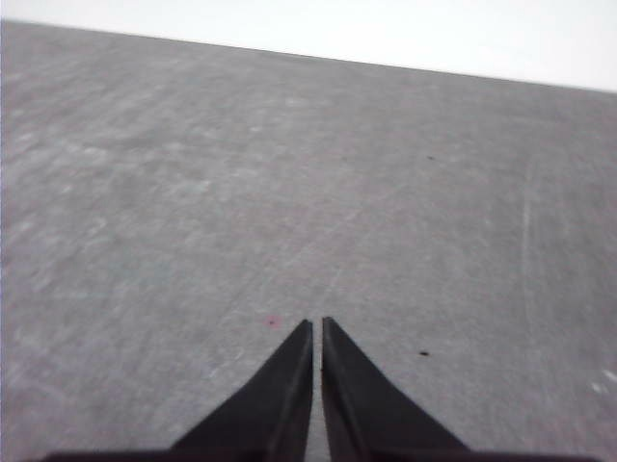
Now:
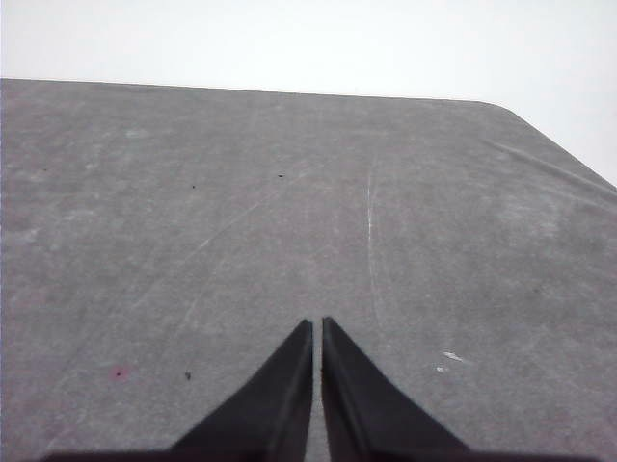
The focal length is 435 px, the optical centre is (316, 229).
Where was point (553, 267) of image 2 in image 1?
out of view
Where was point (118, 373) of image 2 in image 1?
[271, 322]
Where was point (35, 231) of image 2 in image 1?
[207, 182]
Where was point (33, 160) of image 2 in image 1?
[207, 119]
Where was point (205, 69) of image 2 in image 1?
[364, 43]
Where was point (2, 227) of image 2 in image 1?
[181, 175]
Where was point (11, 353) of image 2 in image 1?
[185, 285]
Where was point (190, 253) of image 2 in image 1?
[338, 223]
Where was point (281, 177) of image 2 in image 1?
[431, 159]
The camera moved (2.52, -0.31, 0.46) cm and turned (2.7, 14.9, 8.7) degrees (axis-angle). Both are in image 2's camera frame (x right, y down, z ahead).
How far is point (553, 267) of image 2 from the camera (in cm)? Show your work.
Same point in image 1: out of view, so can't triangulate
Estimated depth ≈ 35.5 cm
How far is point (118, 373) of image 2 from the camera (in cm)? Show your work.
Same point in image 1: (271, 322)
Lens distortion: small
Corrected for the turn = (271, 322) rotated by (-2.7, -14.9, -8.7) degrees = (168, 365)
Disparity in x = 168 − 118 = 50 px
Pixels from centre = 168 − 316 = -148 px
Depth = (focal length × move right − pixels from centre × move ahead) ÷ disparity = (435 × 2.52 − (-148) × 0.46) ÷ 50 = (1096.2 − (-68.08)) ÷ 50 = 1164.28 ÷ 50 = 23.3 cm
